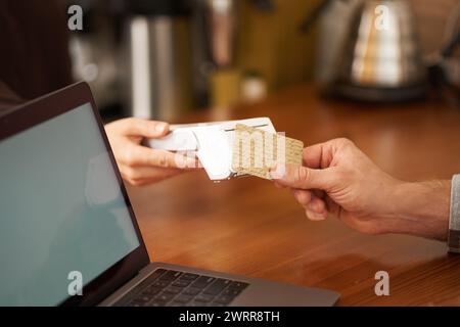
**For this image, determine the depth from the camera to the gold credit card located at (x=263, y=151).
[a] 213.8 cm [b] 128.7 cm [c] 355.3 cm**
b

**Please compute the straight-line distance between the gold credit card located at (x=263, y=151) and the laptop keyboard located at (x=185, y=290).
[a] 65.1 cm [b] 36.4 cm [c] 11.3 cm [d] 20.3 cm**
d

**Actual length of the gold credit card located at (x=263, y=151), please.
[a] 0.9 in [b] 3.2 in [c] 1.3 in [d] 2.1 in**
b

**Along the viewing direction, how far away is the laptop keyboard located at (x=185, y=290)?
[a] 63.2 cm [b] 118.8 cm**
b

